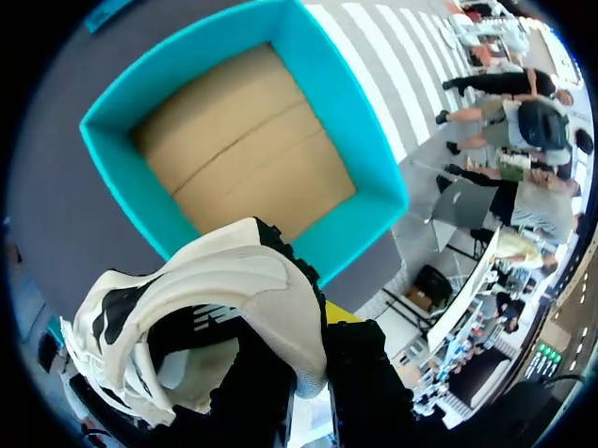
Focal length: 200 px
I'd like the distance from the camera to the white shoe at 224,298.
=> Roughly 7.4 cm from the viewpoint.
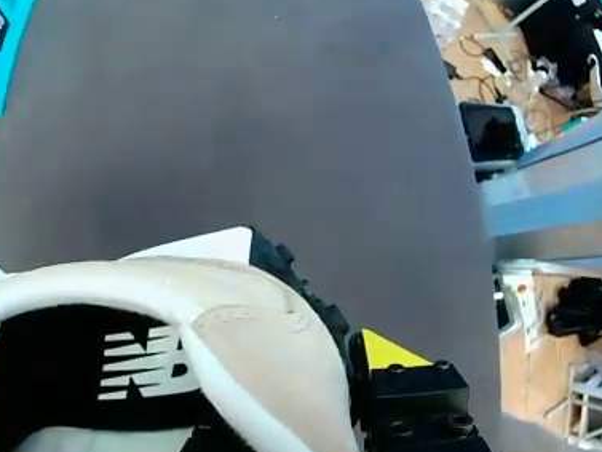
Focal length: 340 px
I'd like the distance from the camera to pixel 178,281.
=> Roughly 8.6 cm from the viewpoint.
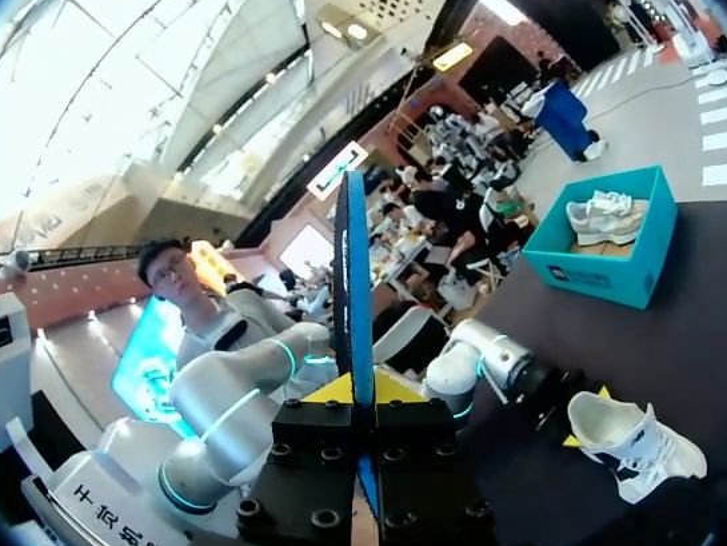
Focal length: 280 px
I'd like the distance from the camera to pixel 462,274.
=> Roughly 224.8 cm from the viewpoint.
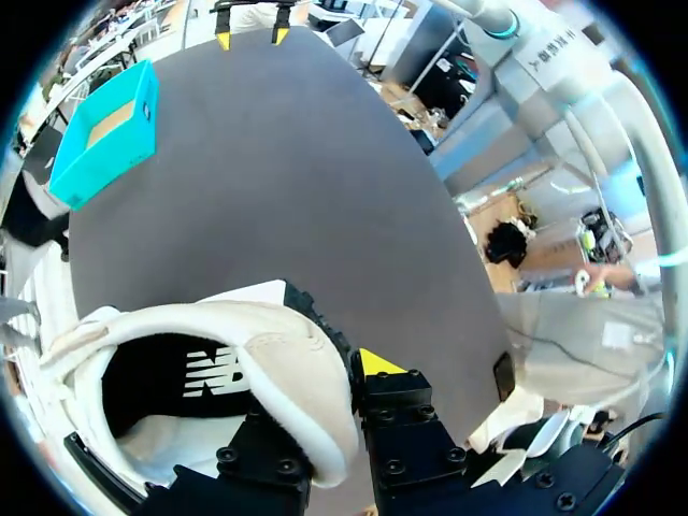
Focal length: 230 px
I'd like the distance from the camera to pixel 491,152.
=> Roughly 58.6 cm from the viewpoint.
